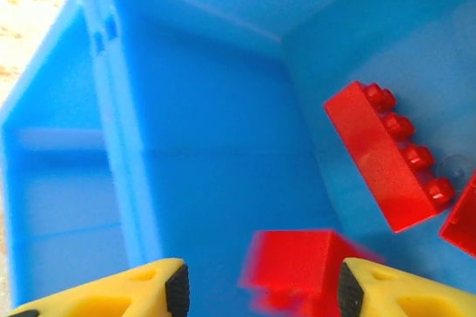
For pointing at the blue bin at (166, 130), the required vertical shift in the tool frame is up.
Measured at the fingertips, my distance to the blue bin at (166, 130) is 6.1 cm.
